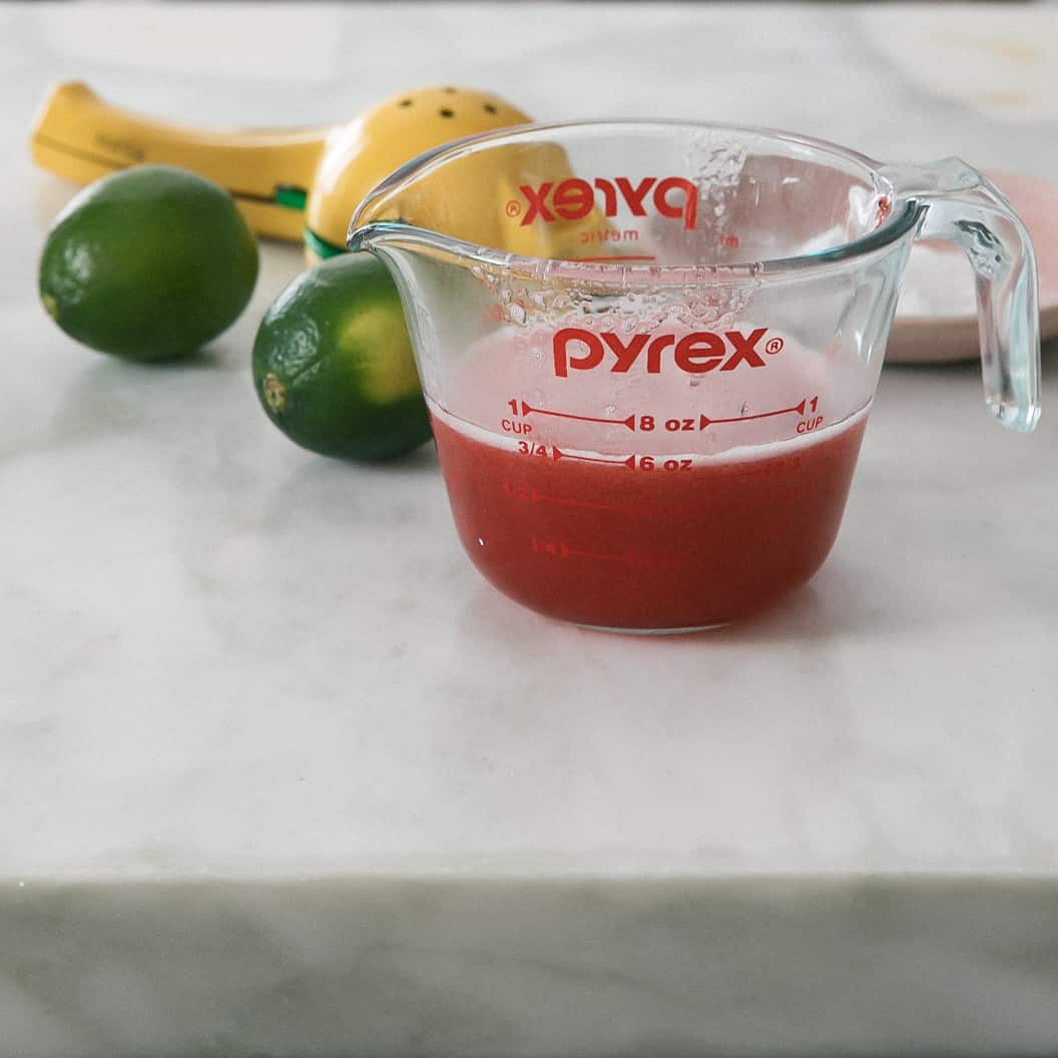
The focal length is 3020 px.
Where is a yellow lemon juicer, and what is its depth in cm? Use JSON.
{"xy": [269, 157], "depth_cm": 80.4}
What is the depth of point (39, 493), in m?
0.666
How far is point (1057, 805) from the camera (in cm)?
56.5
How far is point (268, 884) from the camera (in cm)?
55.0
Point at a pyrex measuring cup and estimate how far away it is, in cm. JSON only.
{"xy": [670, 350], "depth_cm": 60.1}
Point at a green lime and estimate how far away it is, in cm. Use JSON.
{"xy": [147, 265], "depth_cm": 70.5}
